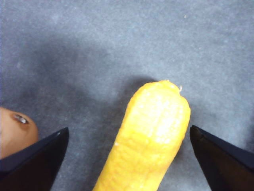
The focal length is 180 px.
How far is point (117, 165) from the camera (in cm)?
11.0
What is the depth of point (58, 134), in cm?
11.5
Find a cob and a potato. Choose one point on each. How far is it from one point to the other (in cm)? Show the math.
Cob: pixel (148, 135), depth ≈ 10.6 cm
Potato: pixel (16, 133), depth ≈ 12.0 cm
Gap across the image ≈ 8.7 cm
Depth gap = 12.0 - 10.6 = 1.4 cm
Total distance = √(gap across the image² + depth gap²) = √(8.7² + 1.4²) = 8.8 cm
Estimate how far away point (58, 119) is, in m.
0.162
